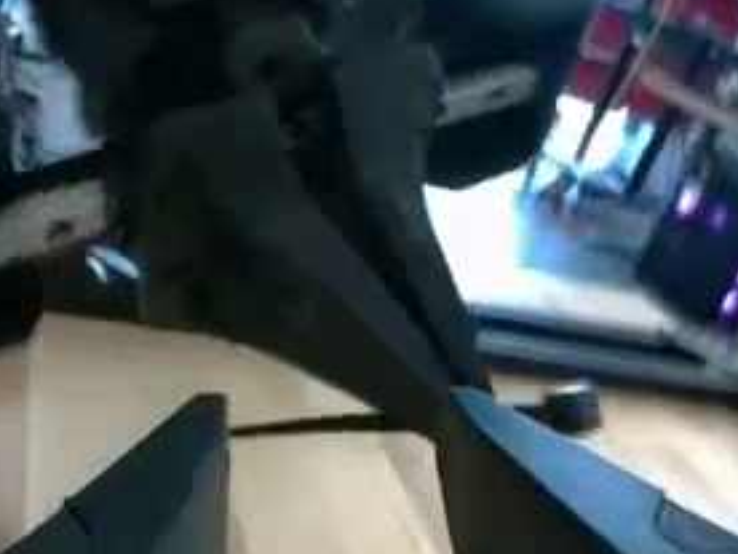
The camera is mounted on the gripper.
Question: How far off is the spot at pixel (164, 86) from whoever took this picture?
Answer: Approximately 17.3 centimeters.

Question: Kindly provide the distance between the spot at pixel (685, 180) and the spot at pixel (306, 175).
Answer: Around 328.7 centimeters, point to point.

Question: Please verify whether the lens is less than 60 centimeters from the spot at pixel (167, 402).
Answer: Yep

